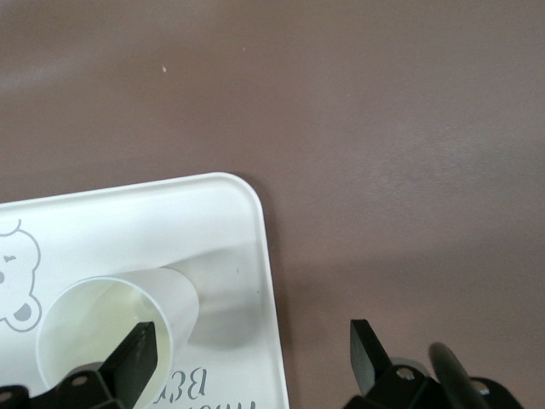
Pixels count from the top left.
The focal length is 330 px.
(1) Horizontal direction for moving the cup located at (94, 314) to the tray located at (193, 225)? (left/right)
Solution: right
(2) can you tell me if the tray located at (193, 225) is down or up from the cup located at (94, 314) in the picture?
Solution: up
